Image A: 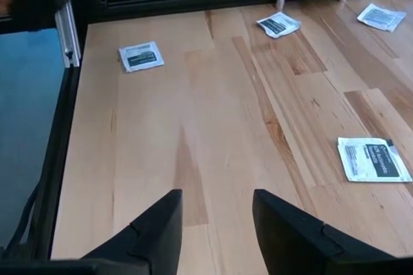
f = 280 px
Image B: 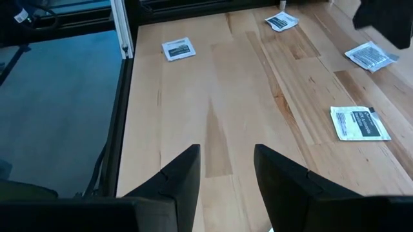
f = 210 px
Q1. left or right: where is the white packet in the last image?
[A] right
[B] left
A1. [A] right

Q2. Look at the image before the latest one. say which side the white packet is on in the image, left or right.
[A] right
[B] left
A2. [A] right

